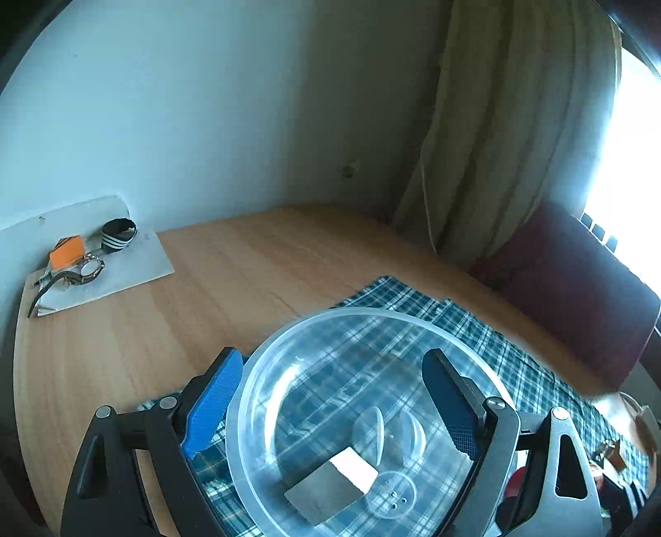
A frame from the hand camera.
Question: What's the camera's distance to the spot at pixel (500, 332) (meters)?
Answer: 0.324 meters

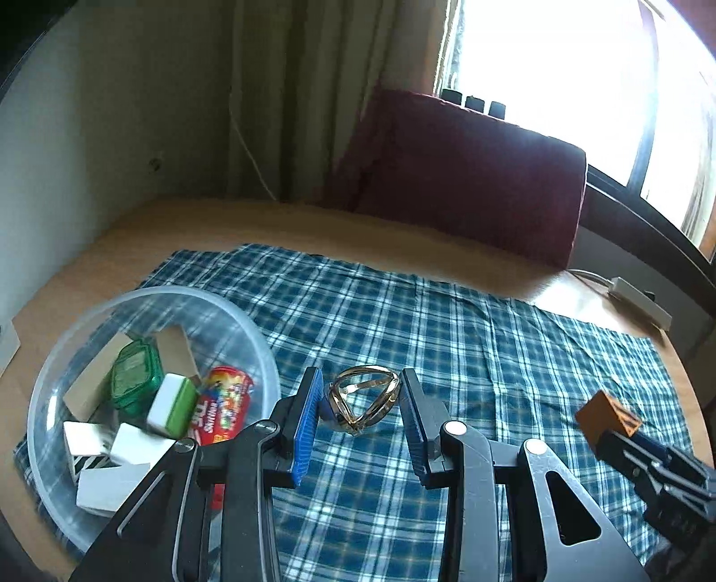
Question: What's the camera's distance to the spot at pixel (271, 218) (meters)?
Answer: 0.409 meters

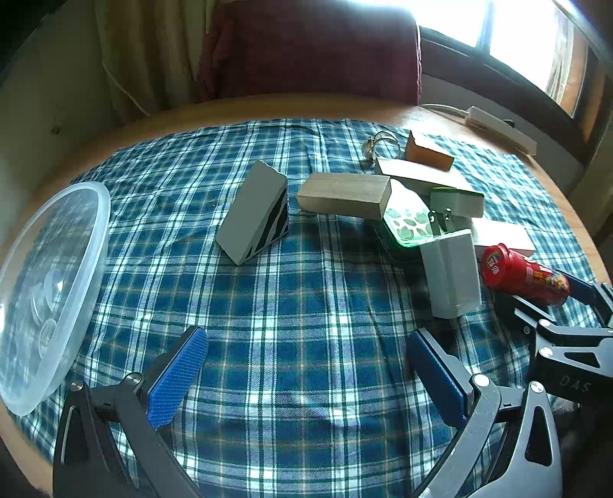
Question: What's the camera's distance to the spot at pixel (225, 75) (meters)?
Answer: 0.379 meters

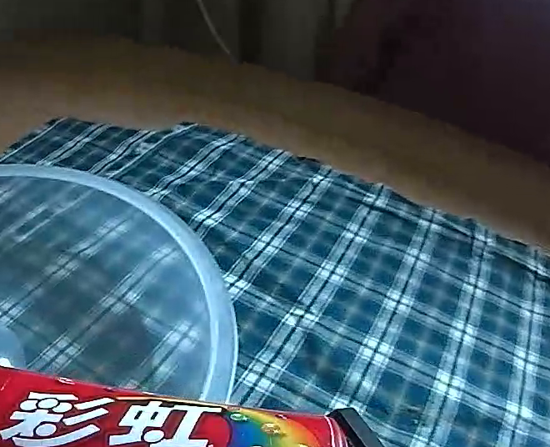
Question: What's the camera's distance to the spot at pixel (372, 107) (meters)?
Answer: 0.464 meters

